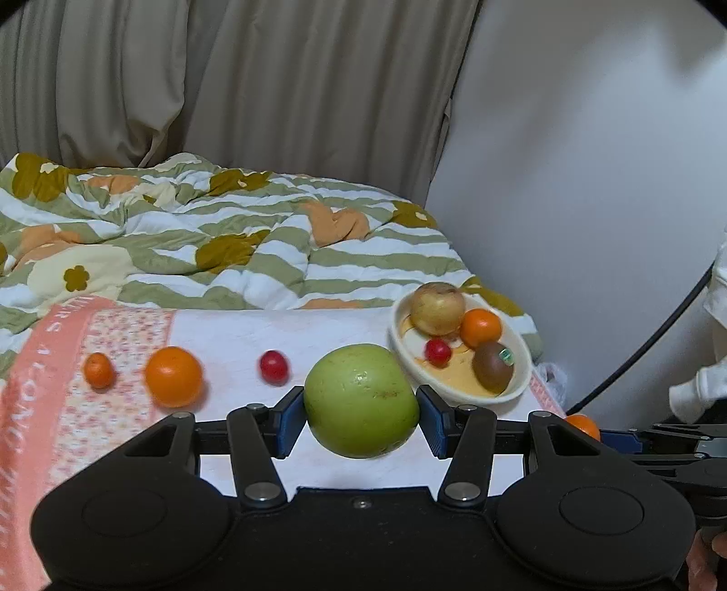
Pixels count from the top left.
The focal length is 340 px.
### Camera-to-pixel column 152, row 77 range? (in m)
~0.802 metres

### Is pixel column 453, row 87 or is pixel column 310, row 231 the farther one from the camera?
pixel column 453, row 87

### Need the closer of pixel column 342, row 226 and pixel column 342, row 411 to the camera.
pixel column 342, row 411

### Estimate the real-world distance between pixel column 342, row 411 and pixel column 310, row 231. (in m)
~0.802 metres

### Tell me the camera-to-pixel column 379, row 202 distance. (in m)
~1.195 metres

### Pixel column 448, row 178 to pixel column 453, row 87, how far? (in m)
~0.427 metres

